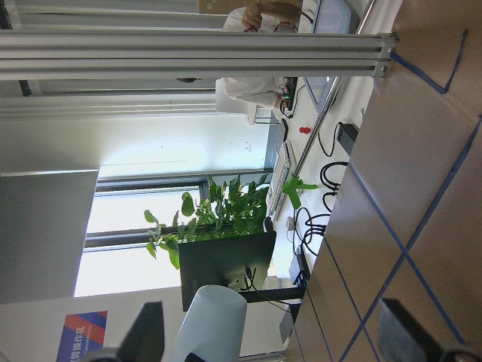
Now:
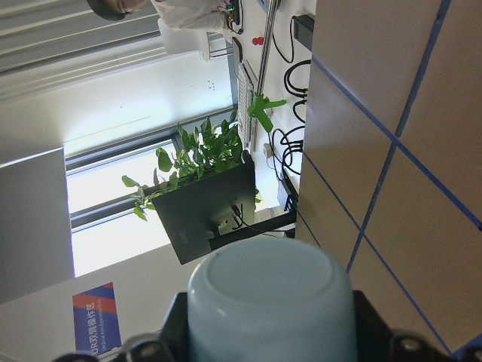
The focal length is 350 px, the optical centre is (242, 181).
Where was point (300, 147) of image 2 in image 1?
[322, 231]
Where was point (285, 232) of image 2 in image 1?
[290, 306]
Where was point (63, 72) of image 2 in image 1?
[120, 105]
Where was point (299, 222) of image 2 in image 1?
[305, 300]
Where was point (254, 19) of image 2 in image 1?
[304, 112]
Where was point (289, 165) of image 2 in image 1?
[307, 243]
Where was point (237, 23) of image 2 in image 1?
[289, 109]
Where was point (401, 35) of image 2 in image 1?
[423, 173]
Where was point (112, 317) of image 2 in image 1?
[98, 347]
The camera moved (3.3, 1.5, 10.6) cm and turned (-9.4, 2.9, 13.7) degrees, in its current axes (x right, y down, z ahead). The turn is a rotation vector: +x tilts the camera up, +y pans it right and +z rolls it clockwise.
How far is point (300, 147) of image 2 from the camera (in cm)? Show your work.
In image 1: (322, 231)
Lens distortion: small
With the camera's turn undone = (322, 231) rotated by (9.4, -2.9, -13.7) degrees = (306, 156)
Parallax in y = 156 - 147 = 9 px, too small to triangulate
Depth ≈ 90.4 cm
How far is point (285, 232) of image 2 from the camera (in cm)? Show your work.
In image 1: (290, 306)
Lens distortion: small
With the camera's turn undone = (290, 306) rotated by (9.4, -2.9, -13.7) degrees = (291, 232)
Parallax in x = 291 - 285 = 6 px, too small to triangulate
Depth ≈ 124.2 cm
